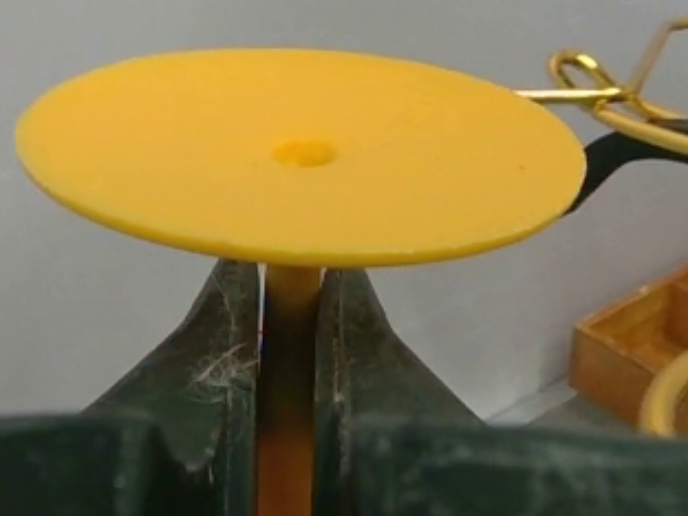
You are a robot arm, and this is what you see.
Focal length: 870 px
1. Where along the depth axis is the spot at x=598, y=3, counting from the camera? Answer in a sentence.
The range from the camera to the spot at x=598, y=3 is 18.8 in.
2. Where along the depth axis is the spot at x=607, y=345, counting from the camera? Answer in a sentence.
The range from the camera to the spot at x=607, y=345 is 20.9 in.
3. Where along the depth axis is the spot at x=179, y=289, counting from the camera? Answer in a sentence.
The range from the camera to the spot at x=179, y=289 is 15.0 in.
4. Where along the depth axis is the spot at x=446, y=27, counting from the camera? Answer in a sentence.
The range from the camera to the spot at x=446, y=27 is 16.4 in.
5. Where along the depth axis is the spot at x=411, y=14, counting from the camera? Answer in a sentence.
The range from the camera to the spot at x=411, y=14 is 15.7 in.
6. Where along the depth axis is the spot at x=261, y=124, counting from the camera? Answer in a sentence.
The range from the camera to the spot at x=261, y=124 is 4.9 in.
